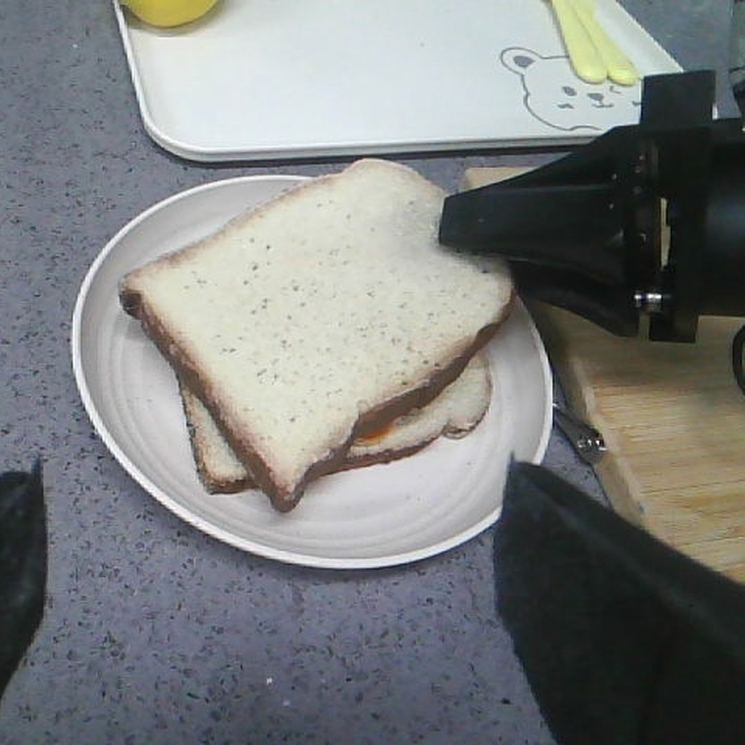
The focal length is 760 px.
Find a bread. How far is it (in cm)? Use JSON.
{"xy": [317, 318], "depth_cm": 28.8}
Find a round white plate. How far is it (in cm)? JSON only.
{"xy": [407, 511], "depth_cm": 29.2}
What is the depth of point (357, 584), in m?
0.276
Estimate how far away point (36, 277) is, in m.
0.344
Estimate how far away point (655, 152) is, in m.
0.244
